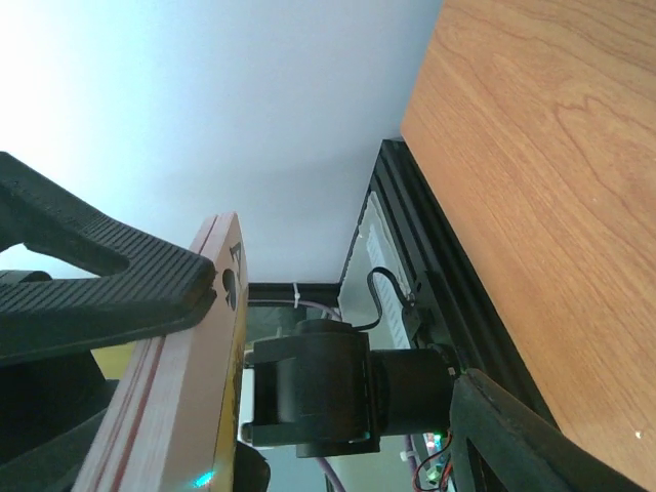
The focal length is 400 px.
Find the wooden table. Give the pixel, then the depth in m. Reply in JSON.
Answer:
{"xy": [554, 153], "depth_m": 0.224}

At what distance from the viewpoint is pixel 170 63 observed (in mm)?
405

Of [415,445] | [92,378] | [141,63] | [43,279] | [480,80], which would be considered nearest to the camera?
[43,279]

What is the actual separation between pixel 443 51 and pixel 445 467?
339 mm

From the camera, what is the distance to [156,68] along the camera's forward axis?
0.407 meters

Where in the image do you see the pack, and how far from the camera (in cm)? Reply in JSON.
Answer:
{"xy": [174, 410], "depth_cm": 5.6}

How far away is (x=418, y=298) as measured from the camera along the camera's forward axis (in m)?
0.370

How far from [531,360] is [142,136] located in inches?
17.51

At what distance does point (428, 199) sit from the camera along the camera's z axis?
1.329ft

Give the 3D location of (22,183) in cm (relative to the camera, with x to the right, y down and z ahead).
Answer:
(-7.2, -1.4, 9.3)

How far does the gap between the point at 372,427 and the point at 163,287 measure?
238 millimetres

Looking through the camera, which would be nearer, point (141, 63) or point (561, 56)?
point (561, 56)

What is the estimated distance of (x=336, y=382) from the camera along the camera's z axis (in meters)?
0.254

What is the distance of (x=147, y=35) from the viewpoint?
1.264ft

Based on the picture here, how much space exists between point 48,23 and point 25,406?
396 millimetres

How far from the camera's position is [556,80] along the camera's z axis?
8.83 inches

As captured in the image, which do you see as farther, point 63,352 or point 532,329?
point 532,329

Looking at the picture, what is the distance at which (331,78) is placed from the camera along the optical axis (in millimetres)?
438

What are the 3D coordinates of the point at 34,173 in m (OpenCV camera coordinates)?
(-0.073, -0.018, 0.098)
